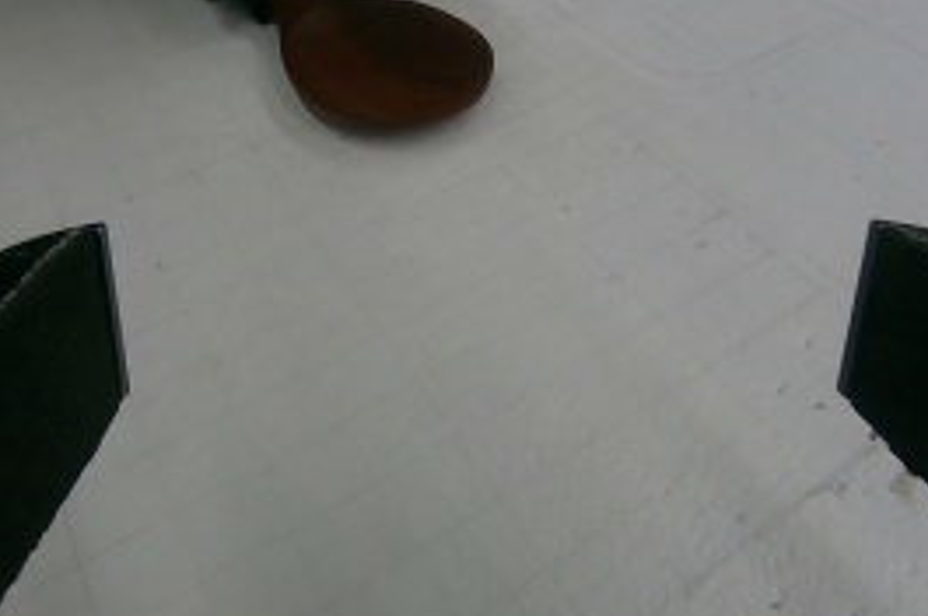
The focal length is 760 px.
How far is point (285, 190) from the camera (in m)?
0.267
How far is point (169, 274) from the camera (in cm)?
24.3
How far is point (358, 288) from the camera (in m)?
0.236
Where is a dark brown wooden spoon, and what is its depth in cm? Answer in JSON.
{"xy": [386, 61], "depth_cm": 29.6}
